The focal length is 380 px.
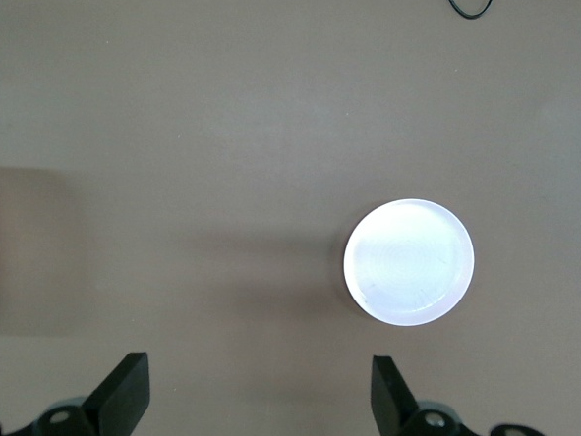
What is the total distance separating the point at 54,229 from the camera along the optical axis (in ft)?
1.84

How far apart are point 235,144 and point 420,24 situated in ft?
0.99

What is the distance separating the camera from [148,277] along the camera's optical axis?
56.6cm

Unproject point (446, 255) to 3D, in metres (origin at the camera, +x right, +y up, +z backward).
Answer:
(0.227, -0.055, -0.550)

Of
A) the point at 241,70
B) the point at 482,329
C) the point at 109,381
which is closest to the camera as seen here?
the point at 109,381

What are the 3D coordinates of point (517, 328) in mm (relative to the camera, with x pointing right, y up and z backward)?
(341, -166, -565)

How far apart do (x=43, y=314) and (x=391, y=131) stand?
58.9 cm

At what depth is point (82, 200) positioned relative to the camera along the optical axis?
0.56 m

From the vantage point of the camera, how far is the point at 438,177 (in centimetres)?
54.4

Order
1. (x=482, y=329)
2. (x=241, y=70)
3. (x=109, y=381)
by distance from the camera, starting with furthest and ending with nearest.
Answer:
1. (x=482, y=329)
2. (x=241, y=70)
3. (x=109, y=381)

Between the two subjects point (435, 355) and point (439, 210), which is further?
point (435, 355)

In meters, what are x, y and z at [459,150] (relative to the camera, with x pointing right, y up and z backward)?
(0.239, 0.095, -0.540)

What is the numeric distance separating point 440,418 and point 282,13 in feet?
1.77

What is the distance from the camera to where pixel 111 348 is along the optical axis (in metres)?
0.58

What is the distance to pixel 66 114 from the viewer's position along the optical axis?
1.779 ft

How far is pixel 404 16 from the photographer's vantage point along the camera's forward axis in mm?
521

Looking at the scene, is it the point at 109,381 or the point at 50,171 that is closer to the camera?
the point at 109,381

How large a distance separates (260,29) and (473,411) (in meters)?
0.65

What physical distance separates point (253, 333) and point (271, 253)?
0.13 metres

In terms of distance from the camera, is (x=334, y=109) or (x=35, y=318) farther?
(x=35, y=318)

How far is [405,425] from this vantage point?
0.10 metres

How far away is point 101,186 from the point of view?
21.75 inches

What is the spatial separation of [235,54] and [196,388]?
50.0 centimetres
